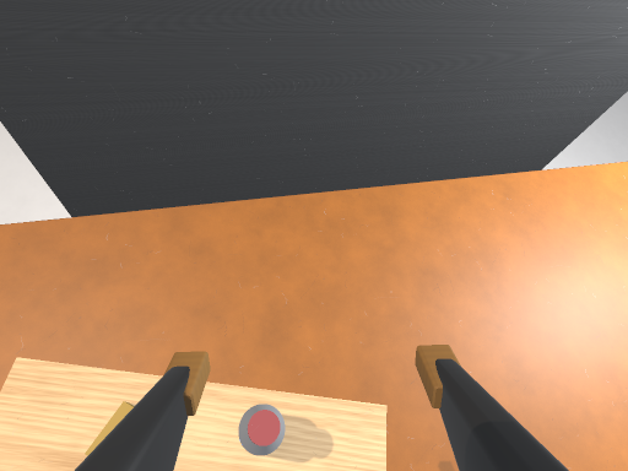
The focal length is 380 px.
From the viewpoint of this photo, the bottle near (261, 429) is 350 mm away.
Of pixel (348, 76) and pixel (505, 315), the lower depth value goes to pixel (505, 315).
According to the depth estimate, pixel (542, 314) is 612 mm from the camera.
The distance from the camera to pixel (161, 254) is 554 mm.
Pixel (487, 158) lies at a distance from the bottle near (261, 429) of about 988 mm.
